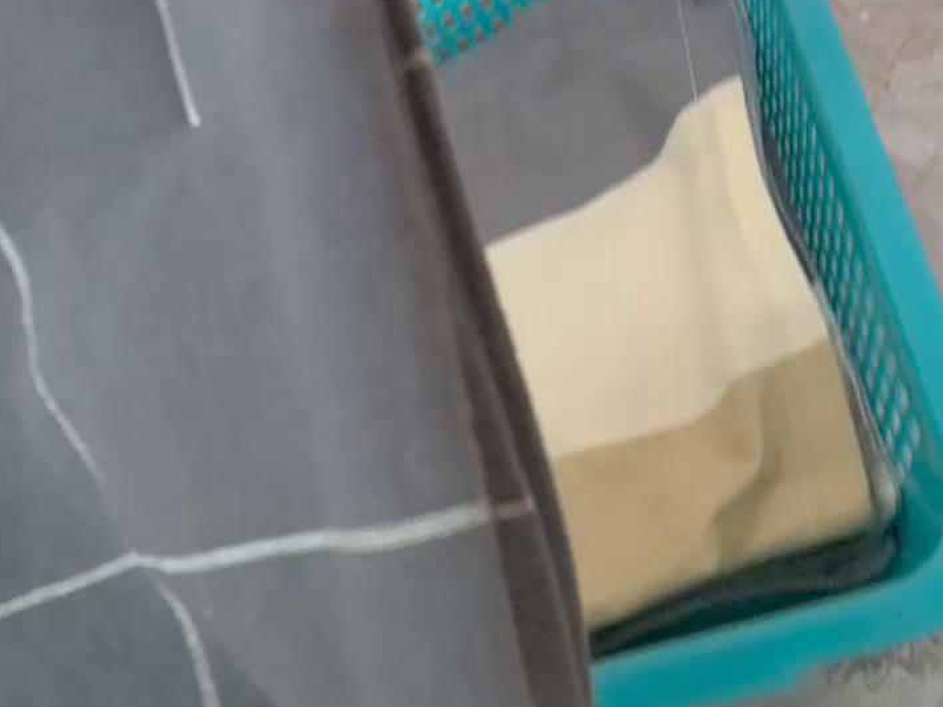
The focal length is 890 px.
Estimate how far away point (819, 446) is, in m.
0.288
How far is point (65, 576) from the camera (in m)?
0.110
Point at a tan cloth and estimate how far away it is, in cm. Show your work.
Pixel: (680, 366)
Endpoints: (618, 183), (736, 568)
Apparent size = sqrt((736 - 618)^2 + (568 - 183)^2) = 403 px
Physical size ≈ 15.6 cm
Distance = focal length * physical size / apparent size = 890 * 15.6 / 403 = 34.5 cm
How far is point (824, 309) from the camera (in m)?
0.307
